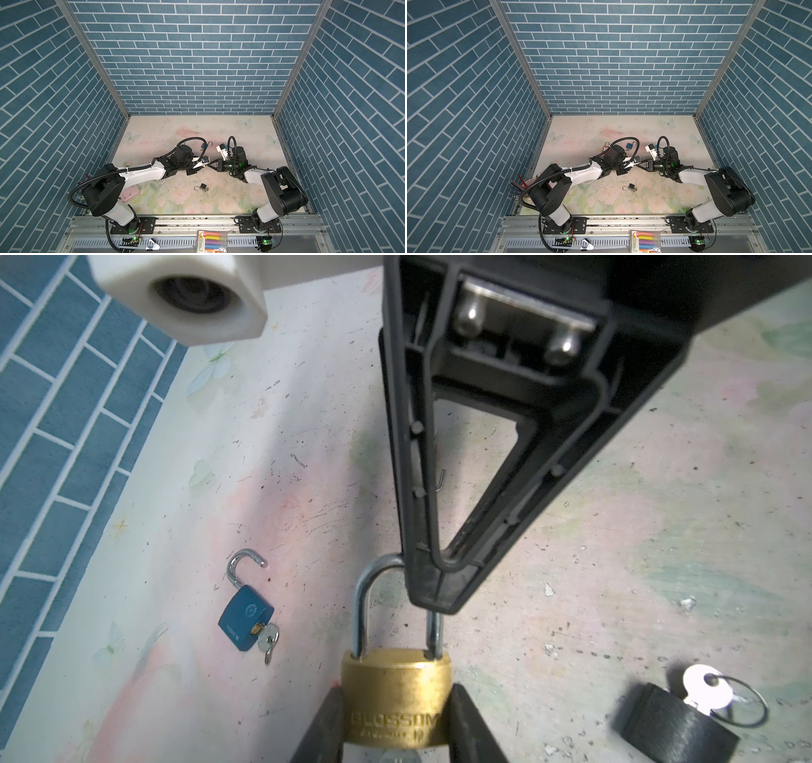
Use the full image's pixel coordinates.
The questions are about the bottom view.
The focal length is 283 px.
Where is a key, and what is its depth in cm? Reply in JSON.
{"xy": [707, 688], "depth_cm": 13.4}
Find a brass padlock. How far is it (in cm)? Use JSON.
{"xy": [398, 694], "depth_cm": 8.8}
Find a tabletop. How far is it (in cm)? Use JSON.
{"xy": [637, 527], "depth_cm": 16.5}
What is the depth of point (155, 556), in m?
0.320
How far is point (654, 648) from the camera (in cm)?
14.6
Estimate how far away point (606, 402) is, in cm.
6.4
